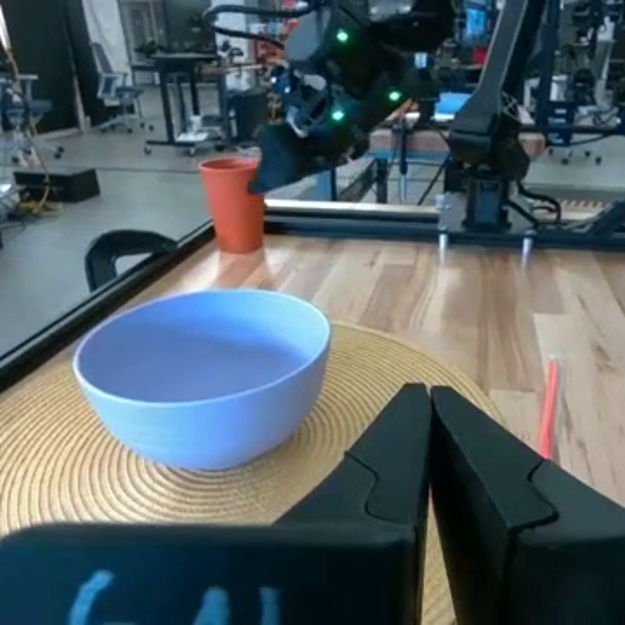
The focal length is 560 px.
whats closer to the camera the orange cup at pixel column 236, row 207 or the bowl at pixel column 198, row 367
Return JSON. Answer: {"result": "bowl"}
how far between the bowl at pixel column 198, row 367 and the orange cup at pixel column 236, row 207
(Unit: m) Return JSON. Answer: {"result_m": 0.343}
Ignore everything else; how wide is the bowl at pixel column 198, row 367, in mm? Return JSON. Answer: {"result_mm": 135}
